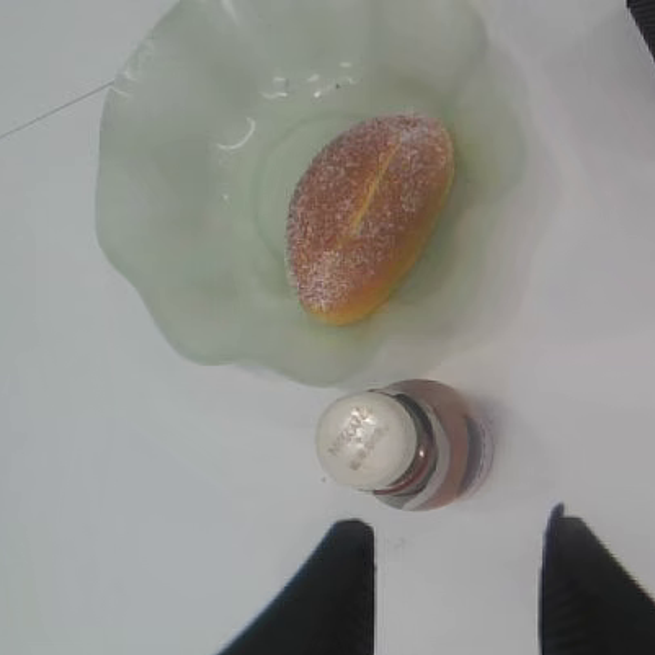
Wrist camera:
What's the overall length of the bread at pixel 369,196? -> It comes to about 11.1 centimetres.
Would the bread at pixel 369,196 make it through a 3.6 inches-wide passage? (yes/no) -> Yes
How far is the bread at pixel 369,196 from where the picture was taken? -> Depth: 37.5 centimetres.
